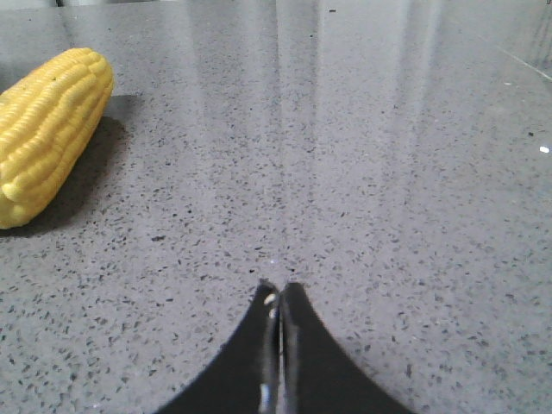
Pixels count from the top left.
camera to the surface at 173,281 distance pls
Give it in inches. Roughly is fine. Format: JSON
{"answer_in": 7}
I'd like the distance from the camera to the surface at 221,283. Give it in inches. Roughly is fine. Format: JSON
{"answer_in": 7}
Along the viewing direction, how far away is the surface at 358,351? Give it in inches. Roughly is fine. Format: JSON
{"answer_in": 6}
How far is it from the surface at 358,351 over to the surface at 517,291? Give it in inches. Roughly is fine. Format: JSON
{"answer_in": 3}
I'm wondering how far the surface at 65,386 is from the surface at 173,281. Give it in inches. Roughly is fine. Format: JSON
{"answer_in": 2}
